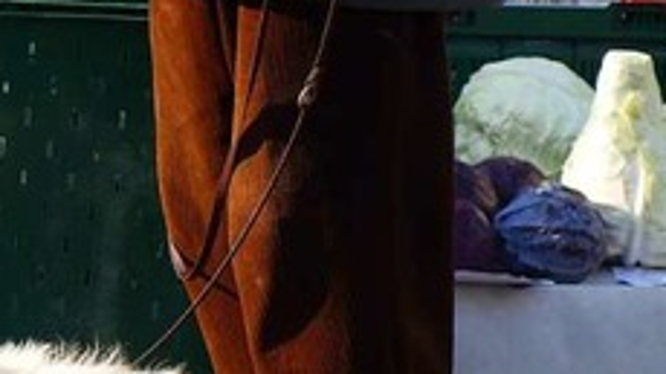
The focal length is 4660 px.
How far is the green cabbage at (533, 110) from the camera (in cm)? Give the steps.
Edges: (454, 110), (589, 110)
Real size ~ 31.1 cm
Size in pixels = 589 - 454 = 135 px
Depth = focal length * real size / size in pixels = 4660 * 31.1 / 135 = 1073.5 cm
